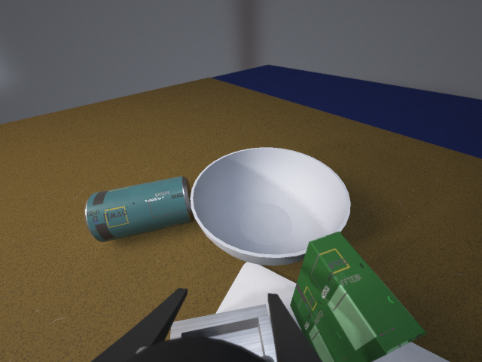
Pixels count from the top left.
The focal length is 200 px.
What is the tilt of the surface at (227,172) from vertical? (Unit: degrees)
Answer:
21
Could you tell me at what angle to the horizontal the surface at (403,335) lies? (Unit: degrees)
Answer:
0
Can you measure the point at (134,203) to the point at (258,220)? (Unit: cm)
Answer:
16.2
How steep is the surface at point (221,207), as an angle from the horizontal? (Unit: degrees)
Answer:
47
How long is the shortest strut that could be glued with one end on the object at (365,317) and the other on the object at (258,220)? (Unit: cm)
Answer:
1.2
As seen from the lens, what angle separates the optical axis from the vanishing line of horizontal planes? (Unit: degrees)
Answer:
40
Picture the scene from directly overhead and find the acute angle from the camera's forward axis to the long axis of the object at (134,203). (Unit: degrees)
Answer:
78
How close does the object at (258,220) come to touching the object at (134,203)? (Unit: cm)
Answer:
1.3
